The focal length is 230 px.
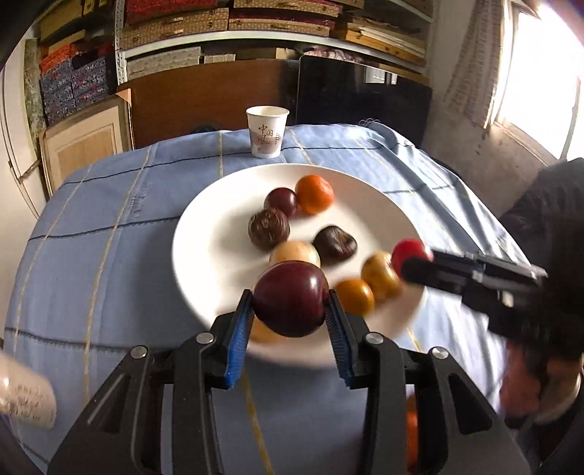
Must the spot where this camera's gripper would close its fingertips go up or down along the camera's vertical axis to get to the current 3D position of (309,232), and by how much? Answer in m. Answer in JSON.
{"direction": "up", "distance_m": 0.044}

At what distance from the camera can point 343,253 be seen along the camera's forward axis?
20.8 centimetres

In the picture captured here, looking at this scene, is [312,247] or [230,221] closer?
[312,247]

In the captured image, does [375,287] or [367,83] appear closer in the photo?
[375,287]

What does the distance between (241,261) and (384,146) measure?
434 mm

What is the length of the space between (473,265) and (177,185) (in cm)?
37.1

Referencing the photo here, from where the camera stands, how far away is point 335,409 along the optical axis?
133 millimetres

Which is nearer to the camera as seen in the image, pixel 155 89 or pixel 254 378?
pixel 254 378

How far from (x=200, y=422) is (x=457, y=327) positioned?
25.7cm

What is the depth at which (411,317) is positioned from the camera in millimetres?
151

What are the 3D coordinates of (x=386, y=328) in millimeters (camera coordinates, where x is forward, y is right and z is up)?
(155, 76, -69)

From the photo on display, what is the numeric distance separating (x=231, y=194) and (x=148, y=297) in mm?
150

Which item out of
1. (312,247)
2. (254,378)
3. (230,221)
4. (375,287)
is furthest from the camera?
(230,221)

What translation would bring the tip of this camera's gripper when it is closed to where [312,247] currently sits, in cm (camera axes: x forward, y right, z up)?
(7.0, 2.2, 2.9)

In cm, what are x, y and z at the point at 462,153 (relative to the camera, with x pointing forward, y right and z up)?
(108.9, 116.8, 58.5)

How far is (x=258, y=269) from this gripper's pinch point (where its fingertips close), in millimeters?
86

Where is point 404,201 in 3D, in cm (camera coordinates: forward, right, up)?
(32.8, 18.9, 6.3)

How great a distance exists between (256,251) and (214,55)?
1176 millimetres

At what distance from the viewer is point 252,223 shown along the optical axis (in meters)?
0.216

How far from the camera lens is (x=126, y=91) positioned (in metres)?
0.676

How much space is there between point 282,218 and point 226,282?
0.081 meters

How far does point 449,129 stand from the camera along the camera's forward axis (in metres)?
1.108

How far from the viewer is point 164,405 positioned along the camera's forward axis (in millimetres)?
116

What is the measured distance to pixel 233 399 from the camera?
0.133 meters

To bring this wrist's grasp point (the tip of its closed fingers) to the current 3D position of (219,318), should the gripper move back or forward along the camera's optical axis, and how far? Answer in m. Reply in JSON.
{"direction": "back", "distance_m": 0.036}

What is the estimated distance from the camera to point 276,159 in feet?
1.235

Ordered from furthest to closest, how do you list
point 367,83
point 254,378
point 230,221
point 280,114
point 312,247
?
point 367,83
point 280,114
point 230,221
point 312,247
point 254,378
